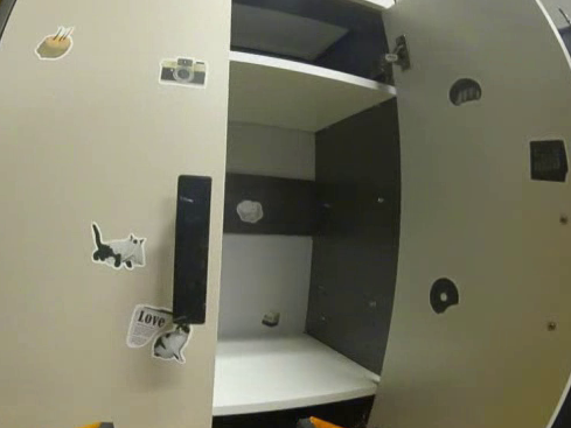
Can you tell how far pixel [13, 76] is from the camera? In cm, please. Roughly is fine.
Pixel [13, 76] sits 28 cm from the camera.
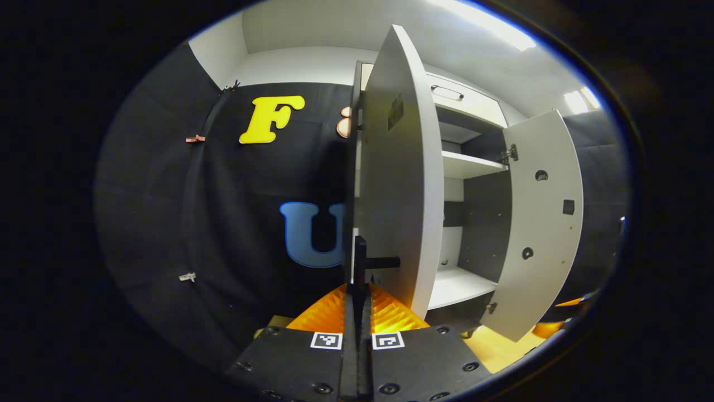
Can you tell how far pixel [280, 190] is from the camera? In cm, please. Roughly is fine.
Pixel [280, 190] sits 68 cm from the camera.
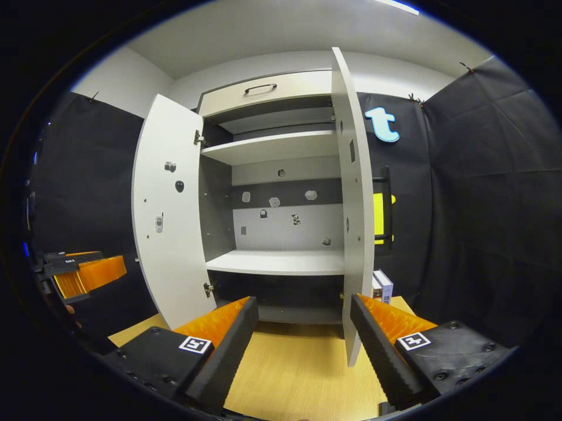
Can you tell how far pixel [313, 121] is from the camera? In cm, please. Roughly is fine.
Pixel [313, 121] sits 72 cm from the camera.
